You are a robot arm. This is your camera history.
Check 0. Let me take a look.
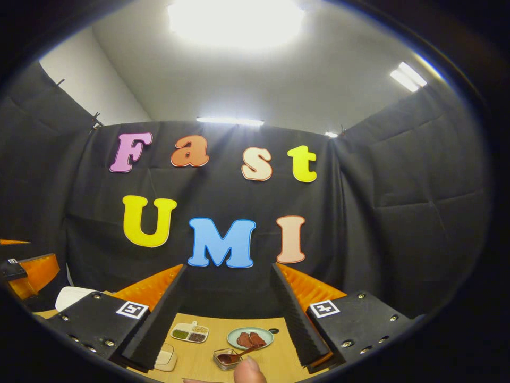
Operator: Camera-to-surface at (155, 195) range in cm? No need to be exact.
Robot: 82 cm
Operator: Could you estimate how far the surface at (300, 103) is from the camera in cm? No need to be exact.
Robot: 231 cm
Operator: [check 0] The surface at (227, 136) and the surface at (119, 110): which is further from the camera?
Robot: the surface at (119, 110)
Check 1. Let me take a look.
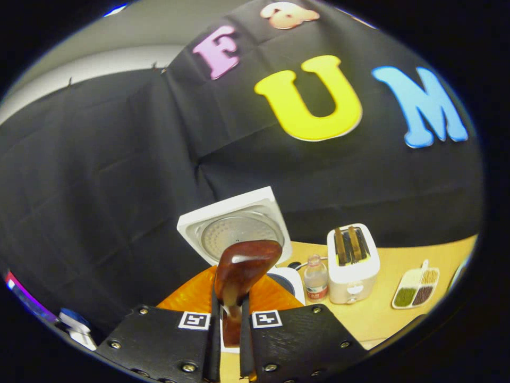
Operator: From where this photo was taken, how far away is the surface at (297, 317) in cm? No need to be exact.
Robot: 6 cm
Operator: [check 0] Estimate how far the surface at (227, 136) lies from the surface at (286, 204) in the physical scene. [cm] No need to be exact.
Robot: 60 cm
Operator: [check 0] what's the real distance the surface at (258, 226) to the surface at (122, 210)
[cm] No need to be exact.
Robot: 78 cm
